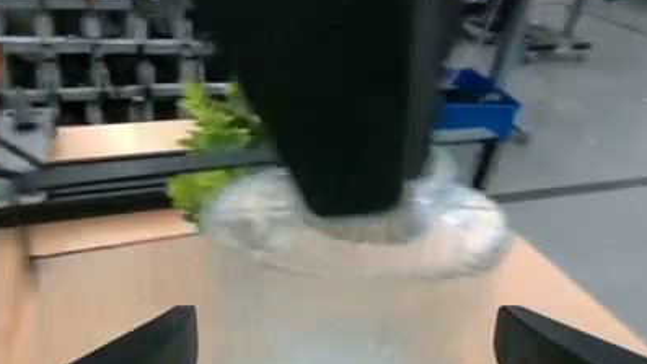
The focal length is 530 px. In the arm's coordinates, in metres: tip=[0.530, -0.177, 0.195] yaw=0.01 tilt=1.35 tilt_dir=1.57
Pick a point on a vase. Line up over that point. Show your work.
Vase: pixel (330, 332)
Going straight down, the gripper lands at: (343, 326)
Error right in the picture ≈ -0.002 m
Error up in the picture ≈ 0.003 m
Picture right, in the arm's axes = (cos(yaw), sin(yaw)) = (cos(0.01), sin(0.01)) = (1.000, 0.010)
Picture up, in the arm's axes = (-sin(yaw), cos(yaw)) = (-0.010, 1.000)
Move = error right · picture right + error up · picture up = -0.002 · (1.000, 0.010) + 0.003 · (-0.010, 1.000) = (-0.002, 0.003) m
New position = tip + move = (0.530, -0.177) + (-0.002, 0.003) = (0.528, -0.174) m
Distance to move = √((-0.002)² + 0.003²) = 0.004 m
Lined up before the move (within 0.02 m)? 0.004 < 0.02, so yes
